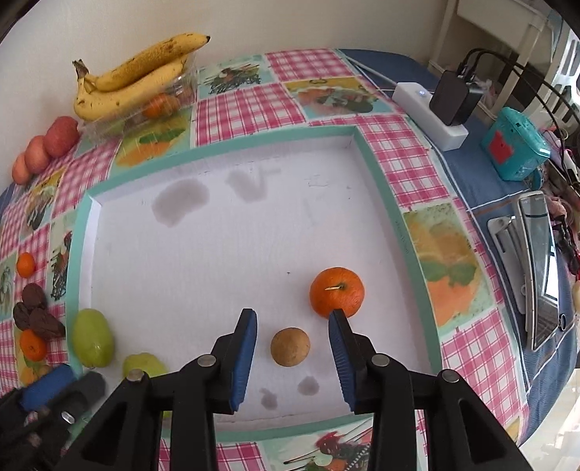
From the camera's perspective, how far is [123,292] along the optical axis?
0.549 feet

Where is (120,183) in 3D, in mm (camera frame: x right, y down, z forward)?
(-169, -55, 195)

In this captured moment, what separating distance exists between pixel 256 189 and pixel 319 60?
0.293m

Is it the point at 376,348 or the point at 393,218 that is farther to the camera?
the point at 393,218

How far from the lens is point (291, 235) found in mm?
185

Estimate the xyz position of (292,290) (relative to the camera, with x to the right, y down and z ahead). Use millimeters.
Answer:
(2, 39, 168)

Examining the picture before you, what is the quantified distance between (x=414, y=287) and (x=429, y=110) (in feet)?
0.731

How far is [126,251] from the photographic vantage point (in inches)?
7.20

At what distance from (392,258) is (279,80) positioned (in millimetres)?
288

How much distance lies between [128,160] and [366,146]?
0.259 metres

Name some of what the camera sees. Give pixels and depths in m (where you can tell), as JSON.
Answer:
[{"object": "laptop", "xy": [538, 267]}, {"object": "teal box", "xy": [515, 143]}, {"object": "power strip", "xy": [425, 111], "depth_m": 0.233}, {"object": "white tray", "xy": [221, 239], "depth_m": 0.185}, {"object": "clear box", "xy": [150, 110]}, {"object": "small brown round fruit", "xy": [290, 346], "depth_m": 0.133}]

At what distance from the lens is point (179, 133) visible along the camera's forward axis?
242 mm

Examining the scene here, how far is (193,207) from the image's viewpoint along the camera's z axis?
0.198 m

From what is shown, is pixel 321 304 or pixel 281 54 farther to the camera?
pixel 281 54

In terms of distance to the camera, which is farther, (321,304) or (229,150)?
(229,150)

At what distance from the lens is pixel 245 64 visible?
32.1cm

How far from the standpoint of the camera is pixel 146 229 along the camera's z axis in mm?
191

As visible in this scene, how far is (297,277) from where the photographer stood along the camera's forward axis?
0.172 metres
